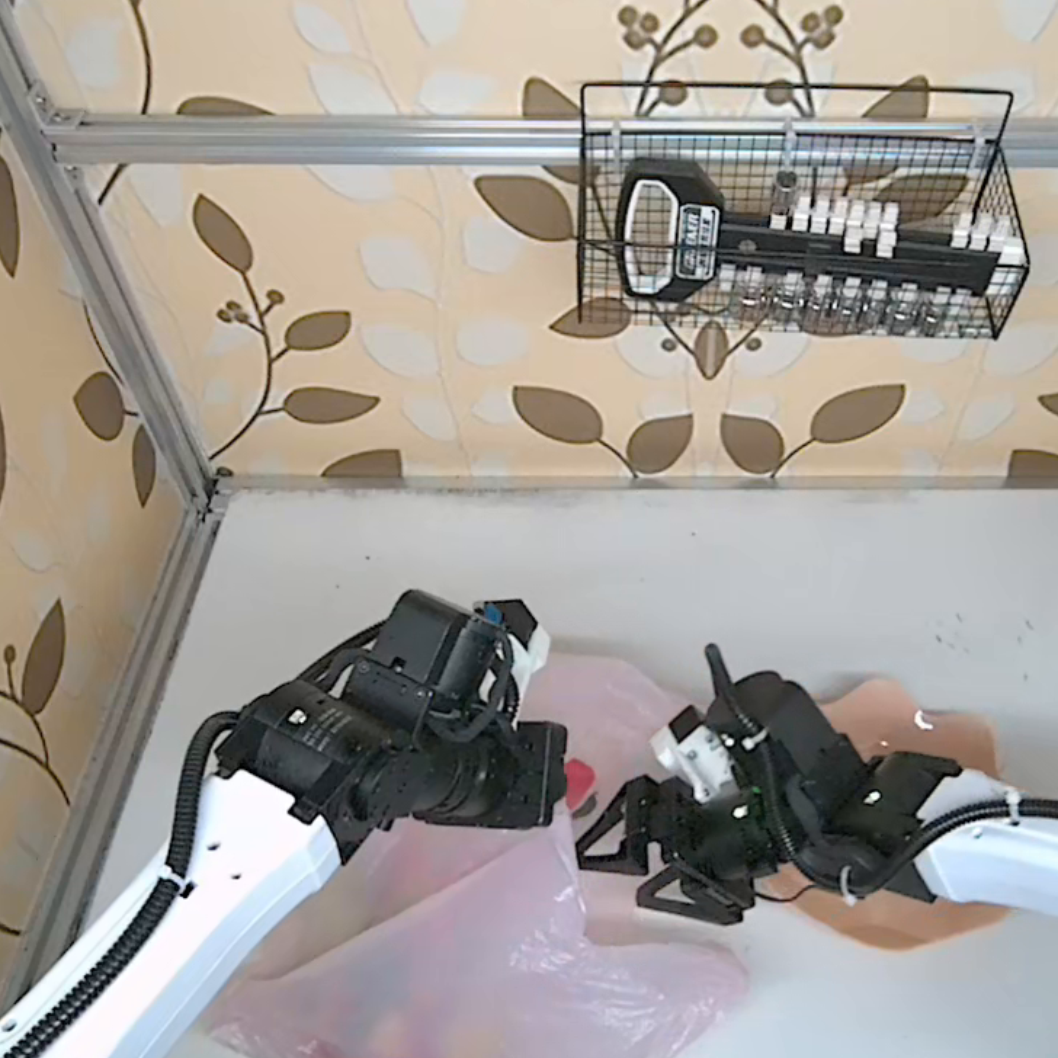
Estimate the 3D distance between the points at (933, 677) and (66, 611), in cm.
84.3
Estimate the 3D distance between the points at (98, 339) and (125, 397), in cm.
7.7
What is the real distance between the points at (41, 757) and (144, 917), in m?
0.628
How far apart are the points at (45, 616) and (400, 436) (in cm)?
40.8
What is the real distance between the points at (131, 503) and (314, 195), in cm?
40.7
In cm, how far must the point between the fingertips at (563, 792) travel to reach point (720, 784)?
11.6
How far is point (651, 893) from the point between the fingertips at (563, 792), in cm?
12.5
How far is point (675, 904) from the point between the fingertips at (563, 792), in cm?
12.9
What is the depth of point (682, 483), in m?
1.267
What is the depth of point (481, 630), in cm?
59.8
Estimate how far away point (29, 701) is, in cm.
95.4
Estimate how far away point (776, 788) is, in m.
0.665
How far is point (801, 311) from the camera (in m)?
0.900
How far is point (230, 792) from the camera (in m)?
0.501
